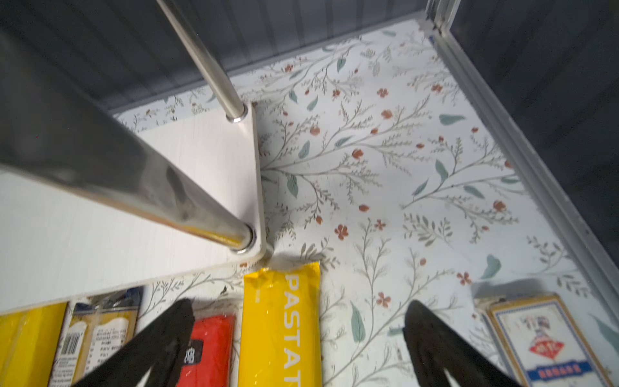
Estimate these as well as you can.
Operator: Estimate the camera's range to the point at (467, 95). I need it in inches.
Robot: 12.0
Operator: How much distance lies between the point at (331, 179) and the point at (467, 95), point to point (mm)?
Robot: 223
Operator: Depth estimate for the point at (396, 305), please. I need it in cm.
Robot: 22.7
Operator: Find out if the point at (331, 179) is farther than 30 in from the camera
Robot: no
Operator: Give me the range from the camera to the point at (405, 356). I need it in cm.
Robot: 21.0
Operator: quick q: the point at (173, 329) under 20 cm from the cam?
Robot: yes
